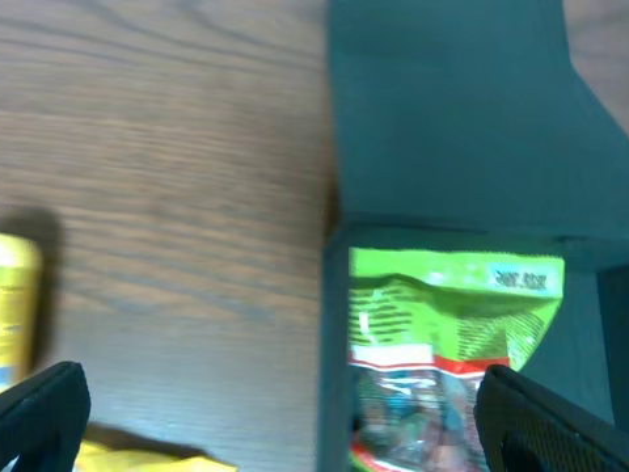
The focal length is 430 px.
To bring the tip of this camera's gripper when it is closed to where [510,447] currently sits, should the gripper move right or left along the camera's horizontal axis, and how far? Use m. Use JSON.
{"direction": "right", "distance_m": 0.047}

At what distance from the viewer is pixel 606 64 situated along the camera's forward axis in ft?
1.211

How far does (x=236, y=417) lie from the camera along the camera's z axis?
271 millimetres

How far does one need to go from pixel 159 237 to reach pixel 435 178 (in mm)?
186

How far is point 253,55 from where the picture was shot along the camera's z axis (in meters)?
0.335

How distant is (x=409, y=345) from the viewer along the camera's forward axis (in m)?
0.268

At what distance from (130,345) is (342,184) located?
0.572 ft

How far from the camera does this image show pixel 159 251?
28.9cm

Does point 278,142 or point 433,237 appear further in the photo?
point 278,142

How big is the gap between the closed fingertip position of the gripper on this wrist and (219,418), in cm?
20.1

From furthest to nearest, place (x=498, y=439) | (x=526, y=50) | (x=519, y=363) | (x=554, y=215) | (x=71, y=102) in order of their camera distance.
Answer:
(x=526, y=50)
(x=71, y=102)
(x=519, y=363)
(x=554, y=215)
(x=498, y=439)

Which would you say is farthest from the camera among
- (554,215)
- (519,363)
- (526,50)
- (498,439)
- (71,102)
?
(526,50)

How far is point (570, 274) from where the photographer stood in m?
0.319

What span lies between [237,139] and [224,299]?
0.119 m

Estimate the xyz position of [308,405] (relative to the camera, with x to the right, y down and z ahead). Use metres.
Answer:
(-0.004, 0.111, 0.278)

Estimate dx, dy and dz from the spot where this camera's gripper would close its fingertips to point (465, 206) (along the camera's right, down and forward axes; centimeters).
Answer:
(9.1, -5.0, 14.4)

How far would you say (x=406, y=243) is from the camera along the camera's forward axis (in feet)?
0.850

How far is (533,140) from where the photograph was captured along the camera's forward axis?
284 mm

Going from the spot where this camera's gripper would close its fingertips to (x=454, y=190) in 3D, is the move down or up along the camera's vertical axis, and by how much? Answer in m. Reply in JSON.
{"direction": "up", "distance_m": 0.059}

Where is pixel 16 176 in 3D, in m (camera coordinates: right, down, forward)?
(-0.216, -0.043, 0.290)

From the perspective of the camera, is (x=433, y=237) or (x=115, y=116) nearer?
(x=433, y=237)

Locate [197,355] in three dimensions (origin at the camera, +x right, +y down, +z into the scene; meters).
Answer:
(-0.078, 0.080, 0.276)

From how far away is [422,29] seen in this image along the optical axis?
356 mm

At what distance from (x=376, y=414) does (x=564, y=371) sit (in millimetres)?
137

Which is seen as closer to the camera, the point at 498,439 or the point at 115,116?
the point at 498,439

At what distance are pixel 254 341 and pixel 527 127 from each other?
230 mm

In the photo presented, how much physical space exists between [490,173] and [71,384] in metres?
0.241
